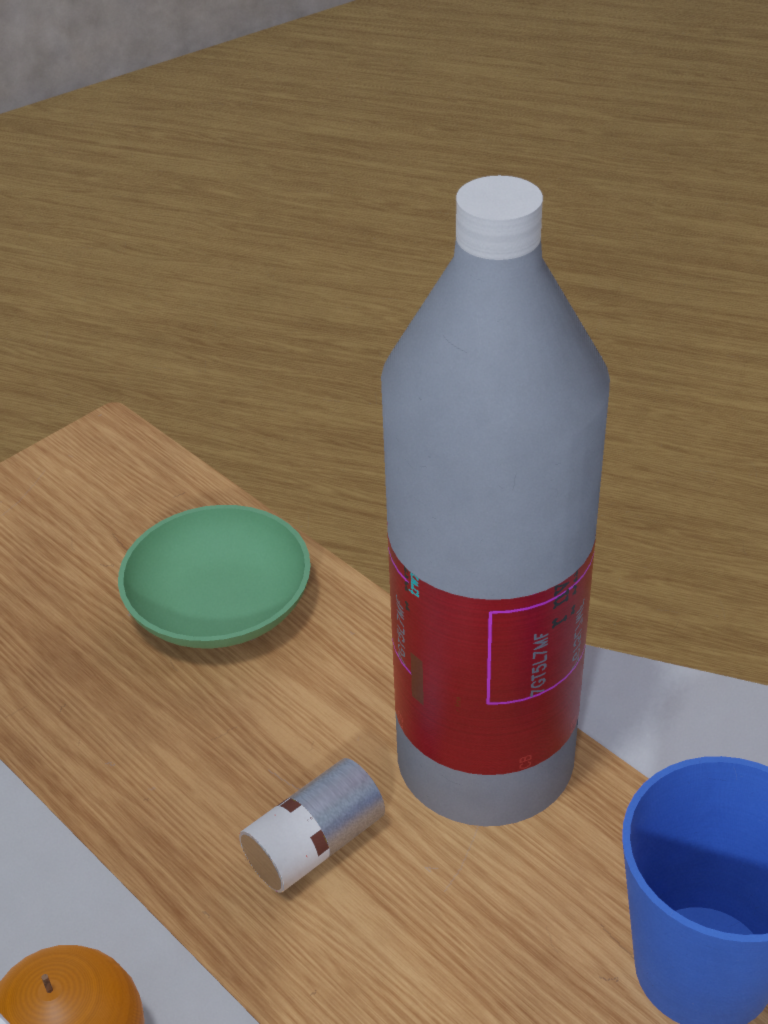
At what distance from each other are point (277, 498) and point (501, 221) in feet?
4.90

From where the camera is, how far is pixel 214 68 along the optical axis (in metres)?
2.96

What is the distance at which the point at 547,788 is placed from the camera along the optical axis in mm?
664

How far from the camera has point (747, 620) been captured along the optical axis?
1763mm

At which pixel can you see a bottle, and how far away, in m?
(492, 518), 0.534 m

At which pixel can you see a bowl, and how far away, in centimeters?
[214,575], 79.3 centimeters

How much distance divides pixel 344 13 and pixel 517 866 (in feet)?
9.21

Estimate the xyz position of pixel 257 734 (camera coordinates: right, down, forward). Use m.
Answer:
(-0.064, 0.113, 0.714)

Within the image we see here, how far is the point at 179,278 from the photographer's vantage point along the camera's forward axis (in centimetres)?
237.8

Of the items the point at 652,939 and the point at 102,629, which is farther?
the point at 102,629

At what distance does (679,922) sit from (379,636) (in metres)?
0.27

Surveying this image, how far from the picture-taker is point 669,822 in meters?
0.59

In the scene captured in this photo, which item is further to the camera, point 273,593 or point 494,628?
point 273,593

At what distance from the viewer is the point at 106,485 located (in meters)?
0.86

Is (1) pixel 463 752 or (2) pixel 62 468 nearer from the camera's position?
(1) pixel 463 752

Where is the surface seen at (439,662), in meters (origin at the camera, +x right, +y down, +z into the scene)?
(0.024, 0.064, 0.599)

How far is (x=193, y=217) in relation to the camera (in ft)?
8.28

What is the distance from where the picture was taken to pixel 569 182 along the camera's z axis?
257.0cm

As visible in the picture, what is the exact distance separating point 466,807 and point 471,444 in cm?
22.1
